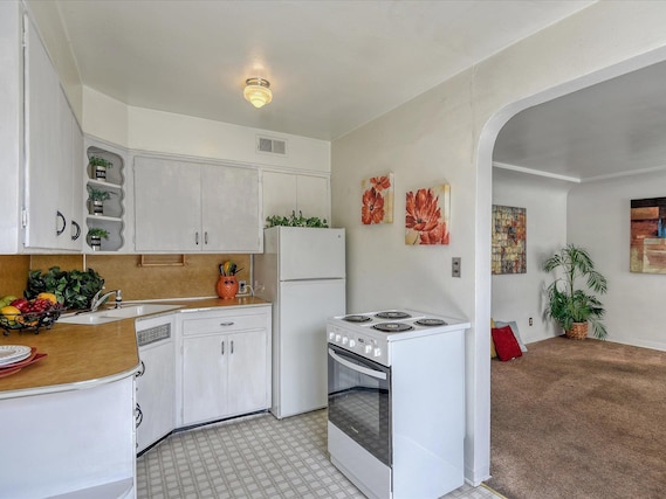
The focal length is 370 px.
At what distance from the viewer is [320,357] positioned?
132 inches

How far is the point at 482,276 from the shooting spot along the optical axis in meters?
2.29

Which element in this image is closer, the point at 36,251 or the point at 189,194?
the point at 36,251

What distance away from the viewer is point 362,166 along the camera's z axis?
3.44 metres

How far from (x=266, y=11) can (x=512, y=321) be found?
5069 millimetres

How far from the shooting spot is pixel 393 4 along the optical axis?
5.85 feet

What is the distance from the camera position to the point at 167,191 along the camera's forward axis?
10.7ft

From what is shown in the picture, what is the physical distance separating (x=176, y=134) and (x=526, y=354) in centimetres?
496

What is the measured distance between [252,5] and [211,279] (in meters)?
2.52

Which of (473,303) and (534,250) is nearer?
(473,303)

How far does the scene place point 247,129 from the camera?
357 centimetres

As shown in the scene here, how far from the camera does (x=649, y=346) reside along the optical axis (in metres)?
5.08

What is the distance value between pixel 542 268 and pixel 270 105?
495 cm

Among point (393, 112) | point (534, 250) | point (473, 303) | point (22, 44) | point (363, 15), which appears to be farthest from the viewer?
point (534, 250)

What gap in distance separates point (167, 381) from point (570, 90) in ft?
10.6

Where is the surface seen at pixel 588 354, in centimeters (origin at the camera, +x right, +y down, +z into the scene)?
(347, 143, 487)

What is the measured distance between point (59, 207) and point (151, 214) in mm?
1274

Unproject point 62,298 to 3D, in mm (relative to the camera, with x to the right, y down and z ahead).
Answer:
(-1776, 324, 2515)

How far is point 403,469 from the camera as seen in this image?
1.98 metres

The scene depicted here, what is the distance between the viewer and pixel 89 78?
2658 millimetres

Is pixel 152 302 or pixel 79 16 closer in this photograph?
pixel 79 16

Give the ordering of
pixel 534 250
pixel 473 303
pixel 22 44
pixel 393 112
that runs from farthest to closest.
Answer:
1. pixel 534 250
2. pixel 393 112
3. pixel 473 303
4. pixel 22 44

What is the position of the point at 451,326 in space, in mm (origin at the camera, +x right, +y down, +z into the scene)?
(715, 465, 2193)
